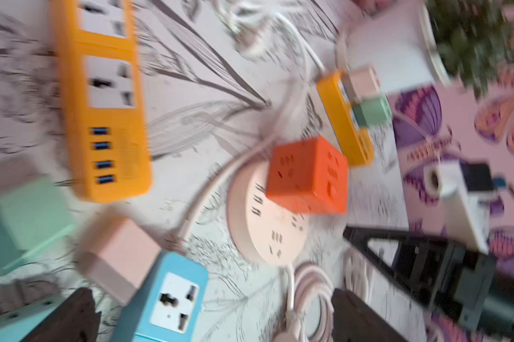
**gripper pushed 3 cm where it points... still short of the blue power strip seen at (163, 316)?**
yes

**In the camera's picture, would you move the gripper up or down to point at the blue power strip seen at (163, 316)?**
down

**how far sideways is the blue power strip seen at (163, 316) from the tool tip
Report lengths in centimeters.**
left by 3.9 cm

